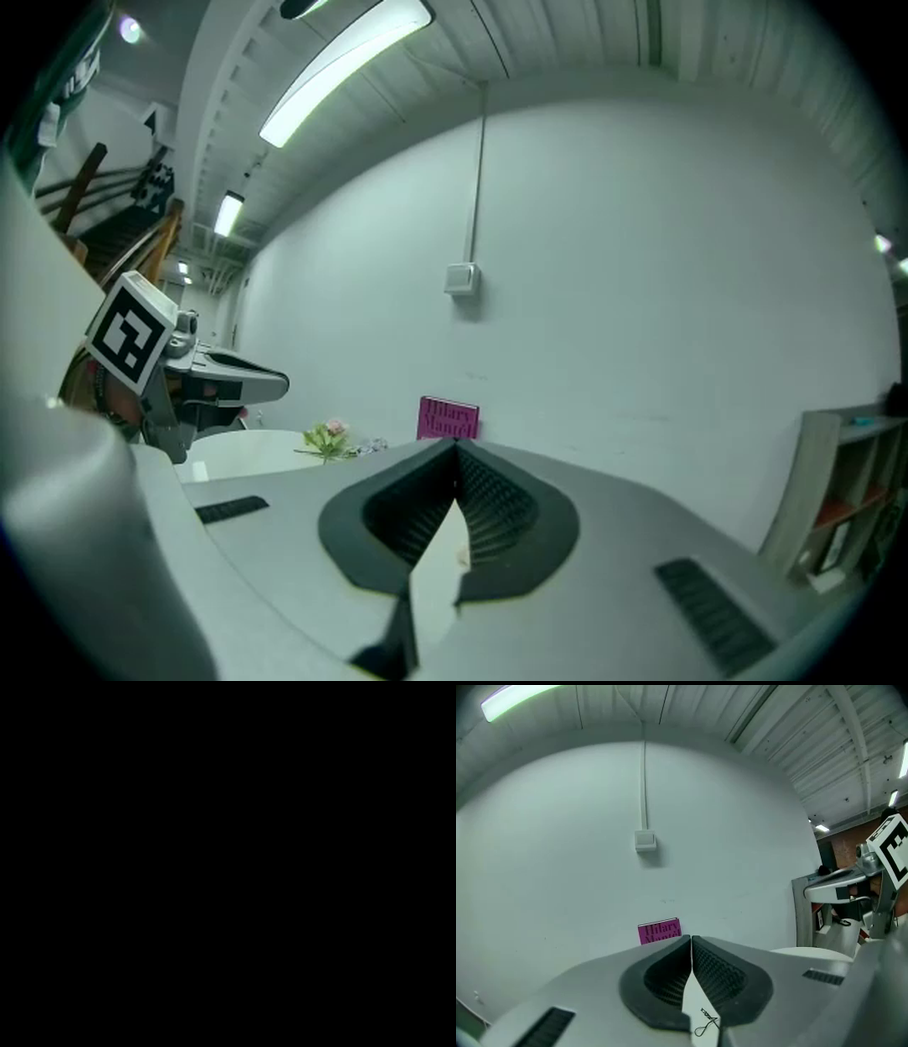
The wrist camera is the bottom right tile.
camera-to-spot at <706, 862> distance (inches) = 24
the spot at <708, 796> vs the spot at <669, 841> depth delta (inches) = 5
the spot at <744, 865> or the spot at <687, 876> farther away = spot at <744, 865>
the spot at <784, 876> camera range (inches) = 30
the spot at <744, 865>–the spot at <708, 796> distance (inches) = 18
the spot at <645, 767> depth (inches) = 26
